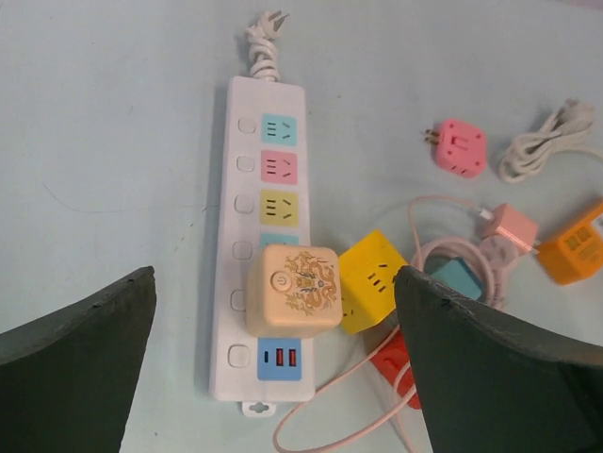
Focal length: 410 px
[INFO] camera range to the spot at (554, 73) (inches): 24
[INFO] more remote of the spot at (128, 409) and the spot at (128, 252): spot at (128, 252)
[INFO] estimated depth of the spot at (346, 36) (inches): 20
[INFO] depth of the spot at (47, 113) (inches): 14
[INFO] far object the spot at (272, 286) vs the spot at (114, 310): spot at (272, 286)
